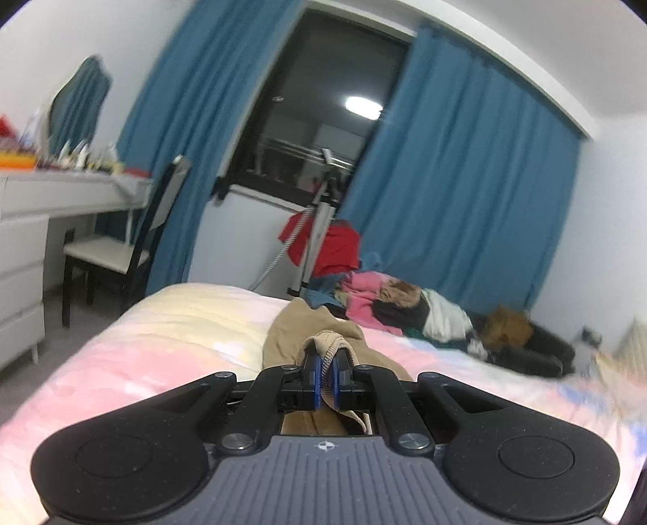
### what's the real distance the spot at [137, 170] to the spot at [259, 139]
Approx. 79 centimetres.

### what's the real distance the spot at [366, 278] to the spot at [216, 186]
Approx. 101 centimetres.

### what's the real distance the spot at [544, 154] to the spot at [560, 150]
Approx. 21 centimetres.

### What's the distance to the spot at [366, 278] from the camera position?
Approx. 159 centimetres.

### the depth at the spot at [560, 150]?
Approx. 166 centimetres.

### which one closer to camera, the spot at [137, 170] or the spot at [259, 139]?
The spot at [137, 170].

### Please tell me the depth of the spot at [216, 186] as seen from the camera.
Approx. 163 centimetres.

